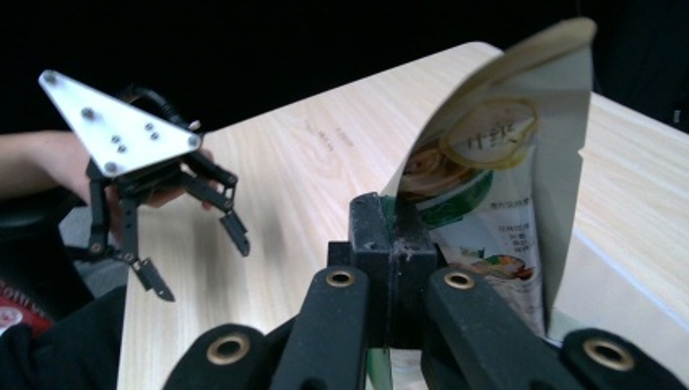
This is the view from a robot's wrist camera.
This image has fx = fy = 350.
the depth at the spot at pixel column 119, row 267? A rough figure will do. The range from the camera to the spot at pixel column 119, row 267 is 1.27 m.
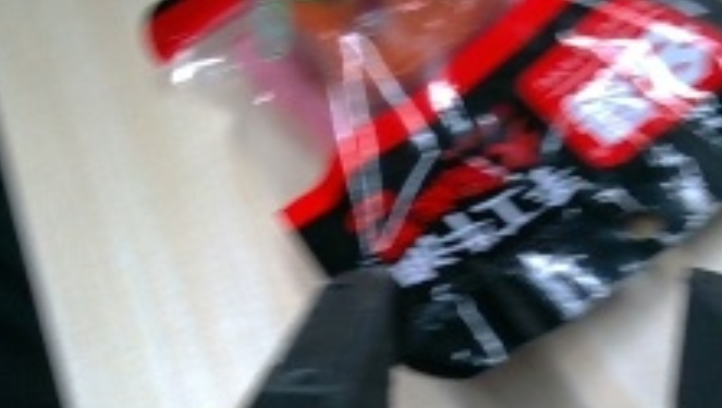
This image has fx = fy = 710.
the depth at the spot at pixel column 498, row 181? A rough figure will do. The range from the camera to the spot at pixel column 498, row 181 is 0.16 m.
